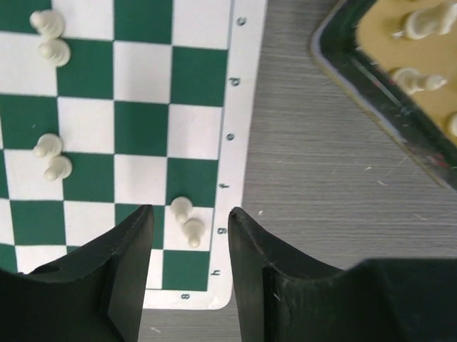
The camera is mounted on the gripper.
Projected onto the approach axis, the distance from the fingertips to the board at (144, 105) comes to 87 mm.
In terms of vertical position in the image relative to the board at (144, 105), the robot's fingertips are further down.
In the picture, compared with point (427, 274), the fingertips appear higher.
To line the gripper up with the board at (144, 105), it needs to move 30 mm left.
